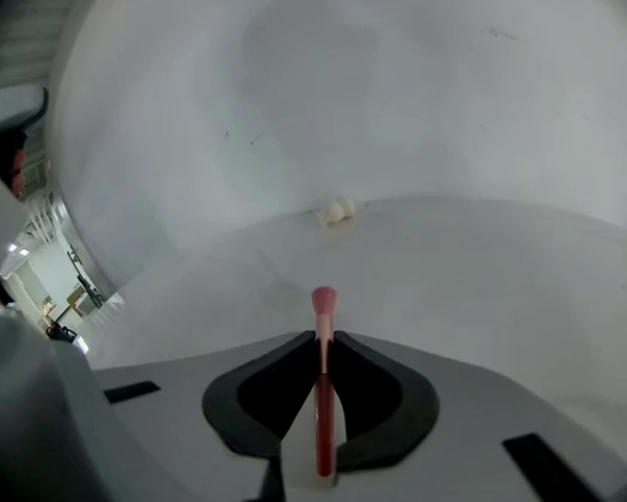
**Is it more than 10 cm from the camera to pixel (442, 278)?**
Yep

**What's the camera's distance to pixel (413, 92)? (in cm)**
Roughly 21.6 cm.

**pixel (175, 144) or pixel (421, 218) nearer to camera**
It looks like pixel (421, 218) is nearer.

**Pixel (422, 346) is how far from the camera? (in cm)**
Depth: 11.7 cm.

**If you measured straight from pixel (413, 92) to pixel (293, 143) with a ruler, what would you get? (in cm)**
It's about 23.6 cm.

